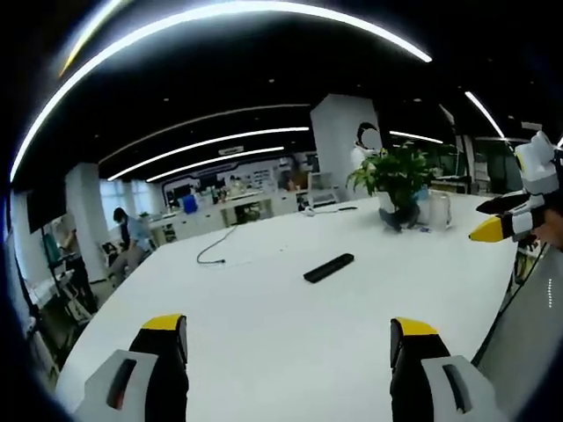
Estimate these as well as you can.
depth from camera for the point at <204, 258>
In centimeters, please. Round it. approx. 66 centimetres
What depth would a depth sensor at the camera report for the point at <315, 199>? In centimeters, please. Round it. approx. 290 centimetres
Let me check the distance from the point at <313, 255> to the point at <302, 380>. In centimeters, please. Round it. approx. 39 centimetres
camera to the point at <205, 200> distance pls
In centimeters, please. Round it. approx. 316 centimetres
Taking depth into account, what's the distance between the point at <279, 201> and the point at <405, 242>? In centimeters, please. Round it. approx. 245 centimetres
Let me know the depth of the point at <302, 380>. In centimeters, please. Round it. approx. 18 centimetres
